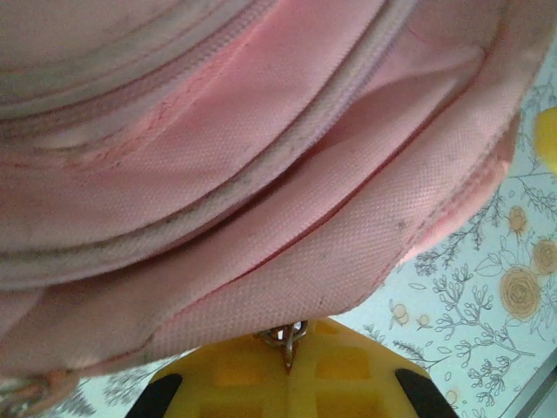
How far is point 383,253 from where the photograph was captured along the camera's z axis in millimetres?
74

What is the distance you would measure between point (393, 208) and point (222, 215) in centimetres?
4.0

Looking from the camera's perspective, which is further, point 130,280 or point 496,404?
point 496,404

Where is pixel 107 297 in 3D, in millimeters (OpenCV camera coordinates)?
(-40, 20, 77)

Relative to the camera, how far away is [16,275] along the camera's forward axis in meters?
0.08

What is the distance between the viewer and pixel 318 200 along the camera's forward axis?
0.259ft

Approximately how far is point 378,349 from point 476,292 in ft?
0.70

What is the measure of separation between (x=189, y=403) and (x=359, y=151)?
0.214 feet

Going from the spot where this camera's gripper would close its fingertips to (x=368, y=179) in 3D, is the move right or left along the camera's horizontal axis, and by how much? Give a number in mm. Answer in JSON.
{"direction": "right", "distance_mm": 20}

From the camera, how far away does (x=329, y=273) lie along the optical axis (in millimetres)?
72

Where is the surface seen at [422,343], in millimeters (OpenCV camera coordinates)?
(95, 90, 226)

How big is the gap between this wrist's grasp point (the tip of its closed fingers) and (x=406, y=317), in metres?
0.16

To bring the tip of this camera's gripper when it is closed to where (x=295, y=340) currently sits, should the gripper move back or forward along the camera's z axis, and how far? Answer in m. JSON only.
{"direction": "back", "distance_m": 0.020}

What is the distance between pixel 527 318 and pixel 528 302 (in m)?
0.01

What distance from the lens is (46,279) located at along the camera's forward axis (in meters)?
0.08

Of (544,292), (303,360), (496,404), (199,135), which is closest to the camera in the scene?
(303,360)

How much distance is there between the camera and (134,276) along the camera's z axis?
0.08m

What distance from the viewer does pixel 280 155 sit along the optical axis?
8.7cm

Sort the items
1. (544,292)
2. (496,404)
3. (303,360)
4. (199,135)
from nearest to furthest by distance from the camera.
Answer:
(303,360)
(199,135)
(496,404)
(544,292)

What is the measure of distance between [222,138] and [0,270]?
59mm

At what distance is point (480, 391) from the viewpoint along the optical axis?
23.4cm

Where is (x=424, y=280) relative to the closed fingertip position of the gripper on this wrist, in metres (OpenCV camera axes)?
(0.097, 0.015, 0.139)

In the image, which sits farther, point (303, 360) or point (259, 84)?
point (259, 84)

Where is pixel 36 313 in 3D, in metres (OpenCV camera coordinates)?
(-0.058, 0.025, 0.079)

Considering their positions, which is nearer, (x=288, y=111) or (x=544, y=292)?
(x=288, y=111)

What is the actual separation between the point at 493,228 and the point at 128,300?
0.877 ft

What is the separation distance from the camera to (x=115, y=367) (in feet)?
0.23
